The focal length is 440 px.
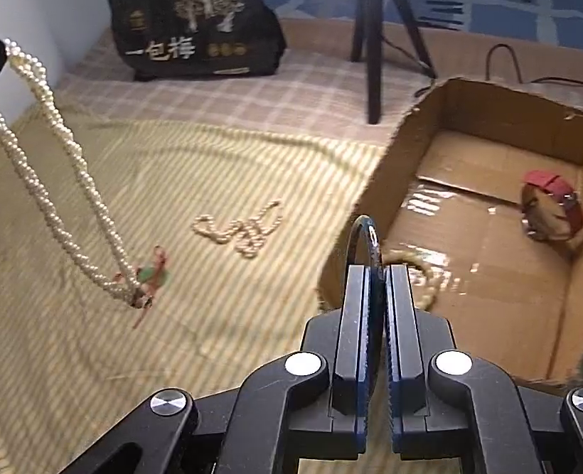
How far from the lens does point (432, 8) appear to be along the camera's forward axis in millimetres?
620

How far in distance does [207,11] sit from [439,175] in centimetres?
35.0

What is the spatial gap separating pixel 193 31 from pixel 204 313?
366 mm

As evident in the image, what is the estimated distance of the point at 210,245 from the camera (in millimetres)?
390

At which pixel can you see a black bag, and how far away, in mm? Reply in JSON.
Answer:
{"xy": [194, 25], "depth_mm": 508}

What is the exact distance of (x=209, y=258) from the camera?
380 mm

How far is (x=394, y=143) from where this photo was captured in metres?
0.34

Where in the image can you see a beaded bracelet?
[430, 270]

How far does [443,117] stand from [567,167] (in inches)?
5.32

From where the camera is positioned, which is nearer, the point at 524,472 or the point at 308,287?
the point at 524,472

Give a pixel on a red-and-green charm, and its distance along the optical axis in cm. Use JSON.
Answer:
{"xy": [153, 273], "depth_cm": 38.2}

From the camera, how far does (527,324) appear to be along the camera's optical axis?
0.28 metres

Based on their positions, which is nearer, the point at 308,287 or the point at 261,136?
the point at 308,287

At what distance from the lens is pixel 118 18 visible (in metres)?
0.52

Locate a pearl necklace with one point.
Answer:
(35, 187)

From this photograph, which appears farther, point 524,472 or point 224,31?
point 224,31

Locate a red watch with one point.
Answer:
(553, 206)

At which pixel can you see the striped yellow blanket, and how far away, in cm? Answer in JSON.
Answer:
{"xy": [52, 332], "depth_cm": 36.7}

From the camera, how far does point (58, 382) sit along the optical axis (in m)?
0.34

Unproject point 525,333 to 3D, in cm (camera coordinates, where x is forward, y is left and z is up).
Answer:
(27.6, -16.2, -7.5)

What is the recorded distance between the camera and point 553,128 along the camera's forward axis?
345 mm

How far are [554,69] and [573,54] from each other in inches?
2.36

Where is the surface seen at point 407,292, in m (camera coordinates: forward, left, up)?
(0.105, -0.028, -0.014)
